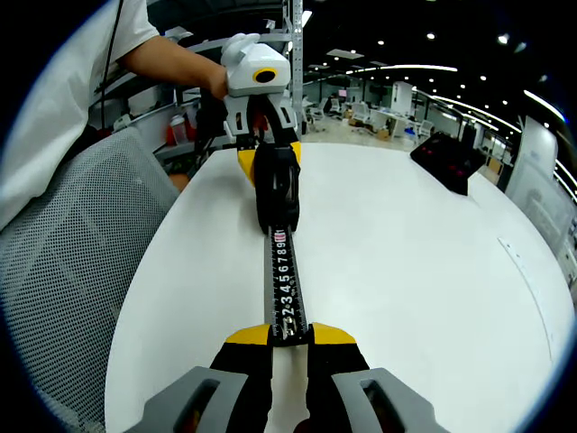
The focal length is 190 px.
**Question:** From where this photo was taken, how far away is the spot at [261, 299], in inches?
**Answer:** Seen from the camera, the spot at [261, 299] lies at a depth of 5.9 inches.

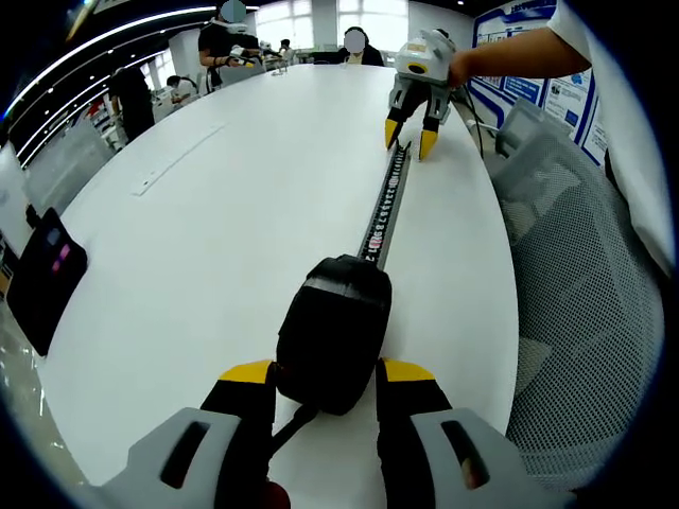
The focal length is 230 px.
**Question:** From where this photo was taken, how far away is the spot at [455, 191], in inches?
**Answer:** Seen from the camera, the spot at [455, 191] lies at a depth of 10.7 inches.

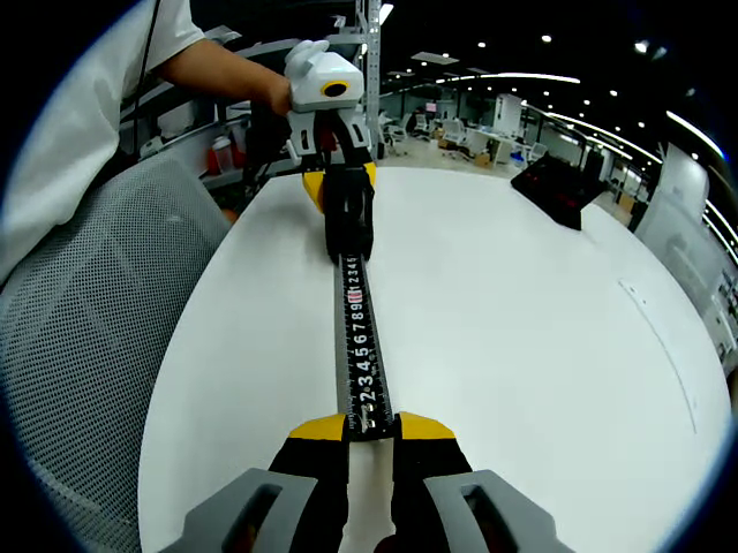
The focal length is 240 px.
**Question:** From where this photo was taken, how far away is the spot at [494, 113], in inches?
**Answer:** Seen from the camera, the spot at [494, 113] lies at a depth of 159.9 inches.

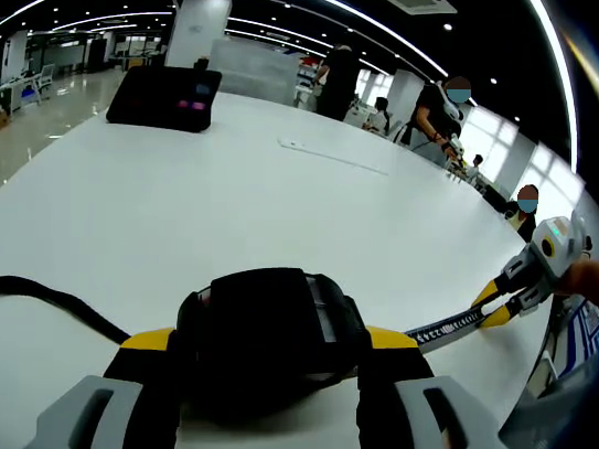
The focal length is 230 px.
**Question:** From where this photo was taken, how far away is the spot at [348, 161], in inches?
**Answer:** Seen from the camera, the spot at [348, 161] lies at a depth of 21.6 inches.

